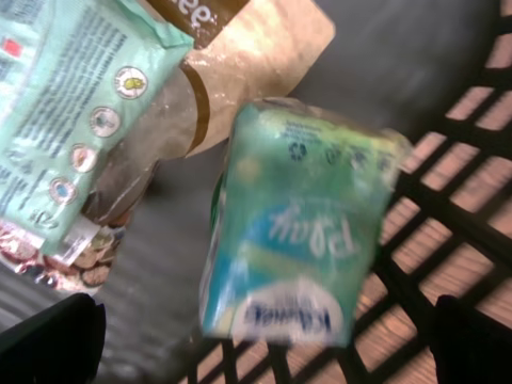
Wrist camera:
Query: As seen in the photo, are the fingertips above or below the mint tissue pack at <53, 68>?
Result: Below
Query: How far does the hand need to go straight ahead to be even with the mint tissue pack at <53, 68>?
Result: 0.097 meters
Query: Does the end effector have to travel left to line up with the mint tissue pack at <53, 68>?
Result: Yes
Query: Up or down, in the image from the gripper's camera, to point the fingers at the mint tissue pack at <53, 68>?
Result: Up
